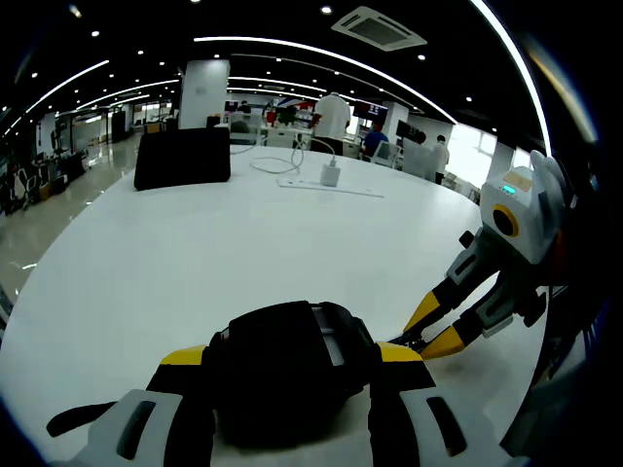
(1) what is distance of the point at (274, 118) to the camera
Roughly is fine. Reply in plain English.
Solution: The point at (274, 118) lies at roughly 333 centimeters from the camera.
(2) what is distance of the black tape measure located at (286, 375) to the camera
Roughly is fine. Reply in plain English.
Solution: The black tape measure located at (286, 375) lies at roughly 6 centimeters from the camera.
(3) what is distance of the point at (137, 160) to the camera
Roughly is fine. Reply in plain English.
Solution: The point at (137, 160) lies at roughly 33 centimeters from the camera.
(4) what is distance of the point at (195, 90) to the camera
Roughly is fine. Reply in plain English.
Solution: The point at (195, 90) lies at roughly 361 centimeters from the camera.
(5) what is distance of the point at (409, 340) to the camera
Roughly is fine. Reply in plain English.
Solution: The point at (409, 340) lies at roughly 16 centimeters from the camera.
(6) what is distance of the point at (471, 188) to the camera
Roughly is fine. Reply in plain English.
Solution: The point at (471, 188) lies at roughly 379 centimeters from the camera.
